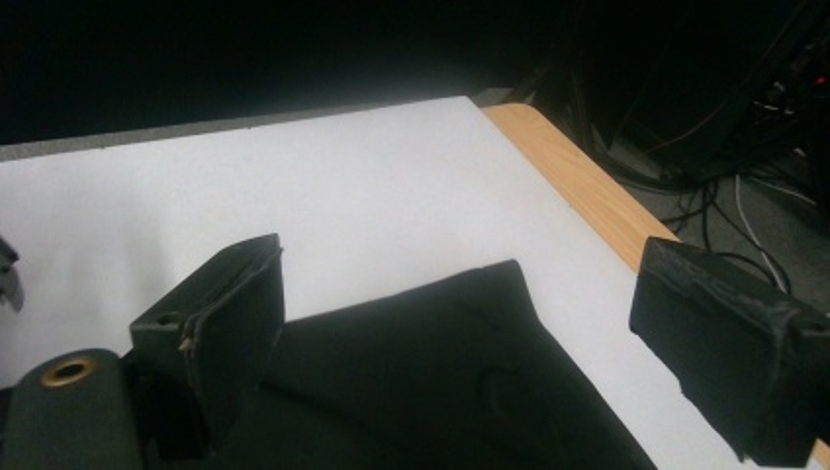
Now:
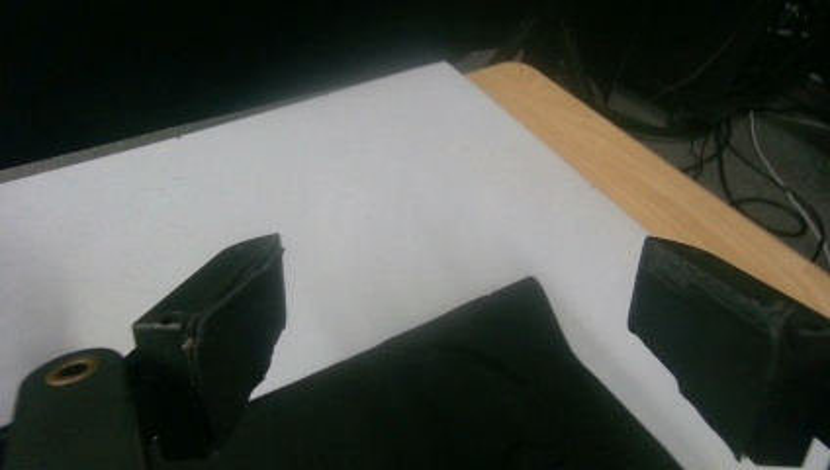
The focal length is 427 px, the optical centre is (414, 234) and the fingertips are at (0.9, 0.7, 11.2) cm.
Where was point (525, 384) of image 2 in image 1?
[499, 332]
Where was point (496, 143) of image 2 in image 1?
[498, 165]
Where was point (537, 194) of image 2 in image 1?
[525, 206]
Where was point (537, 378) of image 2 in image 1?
[508, 330]
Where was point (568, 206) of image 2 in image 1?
[549, 218]
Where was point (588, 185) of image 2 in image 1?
[567, 205]
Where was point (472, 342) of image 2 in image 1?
[463, 300]
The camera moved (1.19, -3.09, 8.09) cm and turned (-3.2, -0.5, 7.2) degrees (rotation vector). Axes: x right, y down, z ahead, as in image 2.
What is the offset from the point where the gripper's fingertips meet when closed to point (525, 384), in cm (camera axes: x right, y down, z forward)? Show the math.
Match in image 1: (499, 332)
Lens distortion: small
With the camera's turn undone = (499, 332) rotated by (3.2, 0.5, -7.2) degrees = (512, 296)
Disparity in y = 296 - 384 = -88 px
Pixels from centre = 296 - 234 = 62 px
Depth = (focal length · move down - pixels from centre · move ahead) / disparity = (427 · (-3.09) - 62 · 8.09) / (-88) = (-1319.43 - 501.58) / (-88) = -1821.01 / (-88) = 20.7 cm
Right of the camera = (x - centre x) · depth / focal length = (525 - 414) · 20.7 / 427 = 5.4 cm
Down from the camera = (y - centre y) · depth / focal length = (384 - 234) · 20.7 / 427 = 7.3 cm
Offset = (right, down, depth) - fingertips = (5.4, 7.3, 20.7) - (0.9, 0.7, 11.2) = (4.5, 6.6, 9.5) cm
Between the fingers? no
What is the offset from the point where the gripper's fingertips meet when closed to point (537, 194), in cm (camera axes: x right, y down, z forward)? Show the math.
Match in image 1: (525, 206)
Lens distortion: small
With the camera's turn undone = (525, 206) rotated by (3.2, 0.5, -7.2) degrees = (524, 168)
Disparity in y = 168 - 194 = -26 px
Pixels from centre = 168 - 234 = -66 px
Depth = (focal length · move down - pixels from centre · move ahead) / disparity = (427 · (-3.09) - (-66) · 8.09) / (-26) = (-1319.43 - (-533.94)) / (-26) = -785.49 / (-26) = 30.2 cm
Right of the camera = (x - centre x) · depth / focal length = (537 - 414) · 30.2 / 427 = 8.7 cm
Down from the camera = (y - centre y) · depth / focal length = (194 - 234) · 30.2 / 427 = -2.8 cm
Offset = (right, down, depth) - fingertips = (8.7, -2.8, 30.2) - (0.9, 0.7, 11.2) = (7.8, -3.5, 19.0) cm
Between the fingers? no
